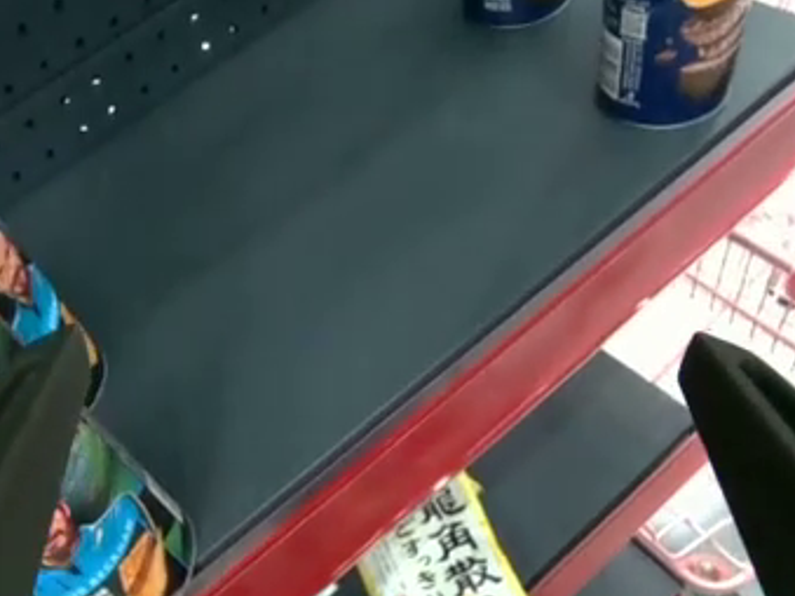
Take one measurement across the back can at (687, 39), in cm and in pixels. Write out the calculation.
True size ≈ 6.1 cm
Endpoints: (603, 33), (739, 44)
Size in pixels = √((739 − 603)² + (44 − 33)²) = 136 px
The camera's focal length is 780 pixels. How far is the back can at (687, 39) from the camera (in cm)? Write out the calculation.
Depth = focal length × true size ÷ size in pixels = 780 × 6.1 ÷ 136 = 35.0 cm
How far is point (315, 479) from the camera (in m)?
0.330
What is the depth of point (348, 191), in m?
0.425
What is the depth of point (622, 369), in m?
0.795
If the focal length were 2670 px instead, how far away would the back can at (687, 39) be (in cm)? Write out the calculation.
Depth = focal length × true size ÷ size in pixels = 2670 × 6.1 ÷ 136 = 119.8 cm
